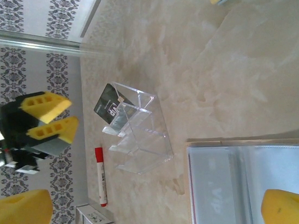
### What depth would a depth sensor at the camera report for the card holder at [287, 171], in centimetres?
14.6

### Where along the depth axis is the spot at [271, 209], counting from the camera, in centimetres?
8.4

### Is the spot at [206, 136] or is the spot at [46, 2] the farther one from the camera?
spot at [46, 2]

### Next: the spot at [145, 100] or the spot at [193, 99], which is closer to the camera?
spot at [193, 99]

